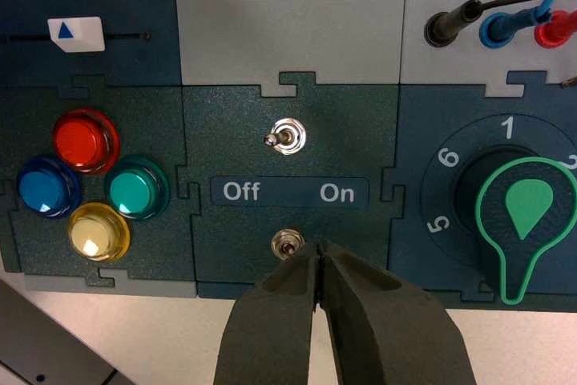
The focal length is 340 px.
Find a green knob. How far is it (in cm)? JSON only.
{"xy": [526, 217], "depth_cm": 13.7}
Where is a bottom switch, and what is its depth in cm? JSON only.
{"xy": [286, 243], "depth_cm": 16.7}
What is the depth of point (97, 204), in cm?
17.0
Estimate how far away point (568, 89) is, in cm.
14.4
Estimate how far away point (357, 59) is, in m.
0.15
